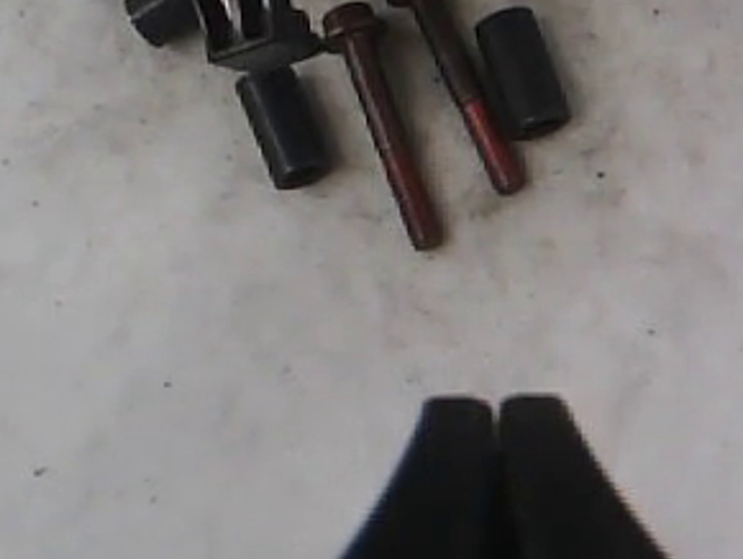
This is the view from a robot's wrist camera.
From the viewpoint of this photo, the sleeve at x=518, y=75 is 34.4 centimetres away.
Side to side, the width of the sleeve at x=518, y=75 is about 1.8 centimetres.
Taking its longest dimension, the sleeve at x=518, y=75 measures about 3.7 centimetres.
